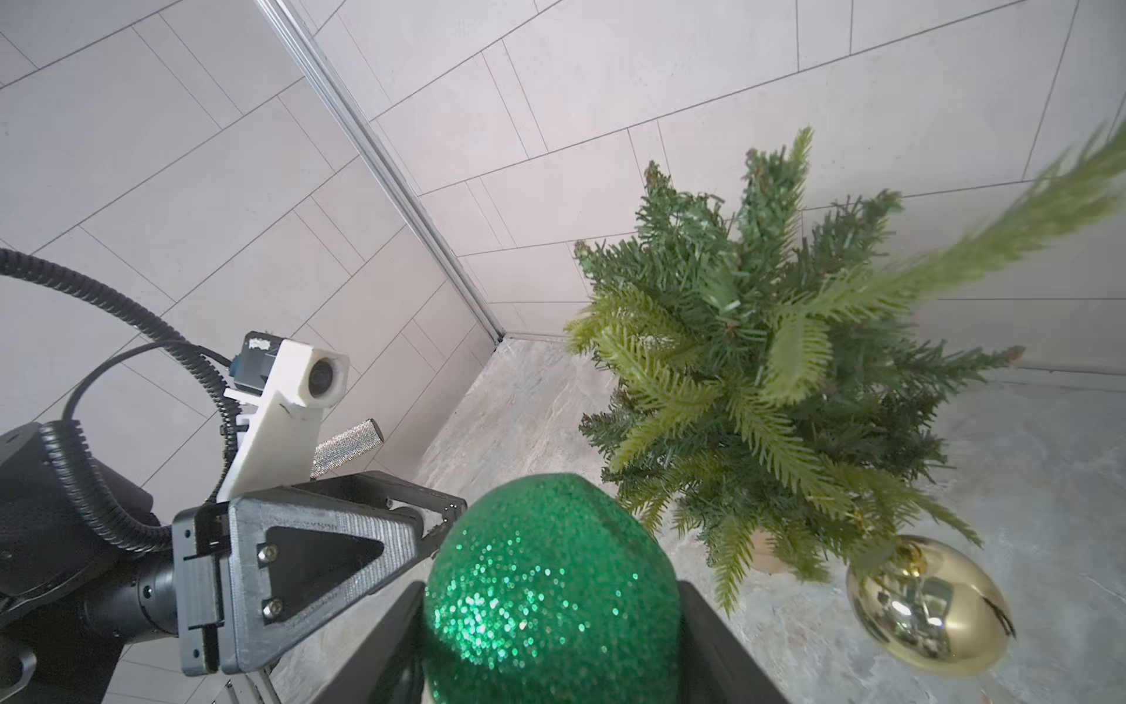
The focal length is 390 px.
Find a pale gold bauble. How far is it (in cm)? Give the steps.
Position in the image: (928, 603)
Edge pixels: (887, 650), (975, 563)
Size in pixels = √((975 - 887)² + (650 - 563)²) = 124 px
Physical size ≈ 5.6 cm
Depth = focal length · physical size / size in pixels = 390 · 5.6 / 124 = 17.6 cm
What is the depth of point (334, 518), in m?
0.180
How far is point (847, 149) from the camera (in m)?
0.380
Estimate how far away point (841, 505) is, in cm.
18.1
